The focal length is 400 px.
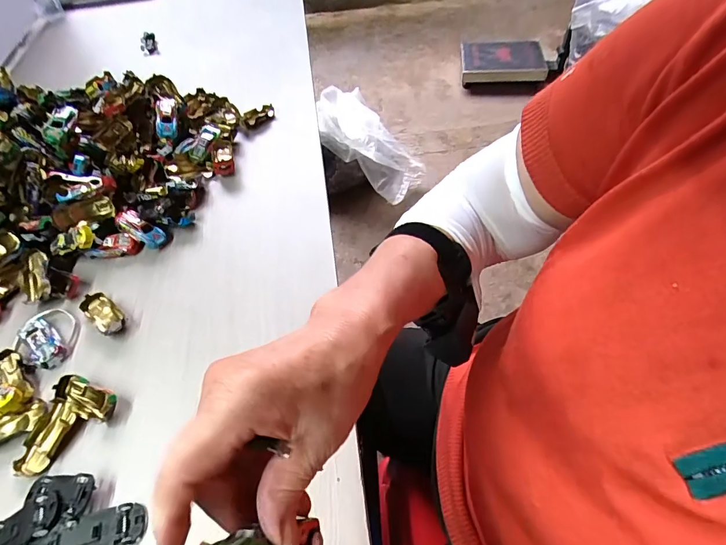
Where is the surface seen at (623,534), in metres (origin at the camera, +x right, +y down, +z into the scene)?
(0.123, 0.123, 0.186)

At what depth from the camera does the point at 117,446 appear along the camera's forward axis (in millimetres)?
355

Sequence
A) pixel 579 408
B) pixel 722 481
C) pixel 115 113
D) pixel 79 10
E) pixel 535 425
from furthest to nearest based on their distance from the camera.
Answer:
pixel 79 10
pixel 115 113
pixel 535 425
pixel 579 408
pixel 722 481

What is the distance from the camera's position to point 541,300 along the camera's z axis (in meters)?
0.24

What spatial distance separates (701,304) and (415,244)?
15.3 cm

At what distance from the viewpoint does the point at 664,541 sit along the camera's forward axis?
17.1 centimetres

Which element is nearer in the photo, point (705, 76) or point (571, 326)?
point (705, 76)

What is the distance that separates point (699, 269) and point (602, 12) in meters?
1.91

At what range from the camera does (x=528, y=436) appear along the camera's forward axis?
24.8 centimetres

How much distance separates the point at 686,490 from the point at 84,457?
0.43 metres

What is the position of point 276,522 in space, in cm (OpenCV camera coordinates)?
(-3.9, 11.2, 17.8)

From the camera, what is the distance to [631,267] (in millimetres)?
194

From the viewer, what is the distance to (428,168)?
1556 millimetres

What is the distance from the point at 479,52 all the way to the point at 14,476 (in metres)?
2.06

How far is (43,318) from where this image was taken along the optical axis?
1.381 ft

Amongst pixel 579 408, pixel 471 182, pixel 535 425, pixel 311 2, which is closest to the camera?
pixel 579 408

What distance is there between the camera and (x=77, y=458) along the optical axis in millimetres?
347

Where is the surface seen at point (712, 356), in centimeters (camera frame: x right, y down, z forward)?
(14.5, 3.5, 16.5)

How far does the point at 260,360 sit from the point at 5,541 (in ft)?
0.98

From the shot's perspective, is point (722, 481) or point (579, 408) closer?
point (722, 481)

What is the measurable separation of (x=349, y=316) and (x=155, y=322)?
0.30 meters

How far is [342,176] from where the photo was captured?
135.5 cm

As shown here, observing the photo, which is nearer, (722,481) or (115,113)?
(722,481)
